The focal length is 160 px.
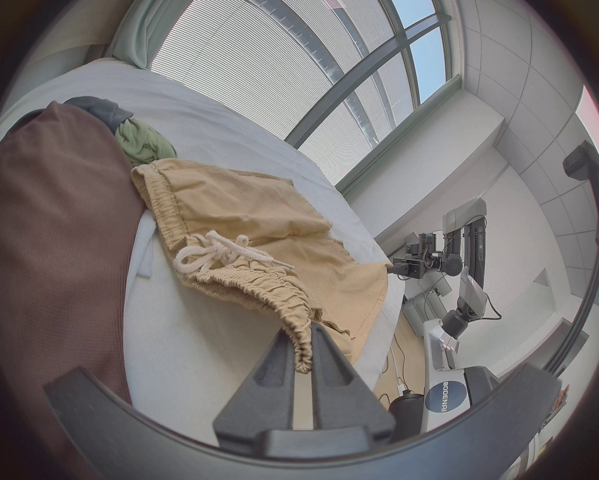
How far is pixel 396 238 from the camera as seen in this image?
235.0 centimetres

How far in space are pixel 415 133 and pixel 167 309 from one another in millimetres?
2588

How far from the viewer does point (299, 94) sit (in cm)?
106.1

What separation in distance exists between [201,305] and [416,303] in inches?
104.04

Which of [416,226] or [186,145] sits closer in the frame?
[186,145]

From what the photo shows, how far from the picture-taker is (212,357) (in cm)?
12.2

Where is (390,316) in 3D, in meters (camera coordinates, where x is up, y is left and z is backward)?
(-0.265, -0.319, -0.488)

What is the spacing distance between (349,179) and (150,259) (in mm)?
2232

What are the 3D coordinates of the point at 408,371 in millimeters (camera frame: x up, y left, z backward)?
(-1258, -1052, -1097)

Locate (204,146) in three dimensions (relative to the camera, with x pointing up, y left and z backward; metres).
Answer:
(0.228, 0.231, -0.322)

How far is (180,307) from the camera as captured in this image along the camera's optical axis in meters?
0.130

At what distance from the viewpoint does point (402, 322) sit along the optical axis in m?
1.790

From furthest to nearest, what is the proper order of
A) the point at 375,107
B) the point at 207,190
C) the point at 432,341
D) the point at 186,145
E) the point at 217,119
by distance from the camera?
the point at 375,107, the point at 217,119, the point at 432,341, the point at 186,145, the point at 207,190

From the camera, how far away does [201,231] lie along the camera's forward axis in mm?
171

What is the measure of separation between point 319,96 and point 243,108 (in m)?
0.686

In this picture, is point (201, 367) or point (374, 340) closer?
point (201, 367)

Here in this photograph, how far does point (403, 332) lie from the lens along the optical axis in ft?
5.226

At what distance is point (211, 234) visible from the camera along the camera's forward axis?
0.143 meters

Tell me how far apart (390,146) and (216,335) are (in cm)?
240.1

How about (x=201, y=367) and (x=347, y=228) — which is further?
(x=347, y=228)

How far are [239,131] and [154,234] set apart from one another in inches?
25.48

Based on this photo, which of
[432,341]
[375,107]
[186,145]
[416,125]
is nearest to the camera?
[186,145]

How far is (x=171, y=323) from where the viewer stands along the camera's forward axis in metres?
0.115
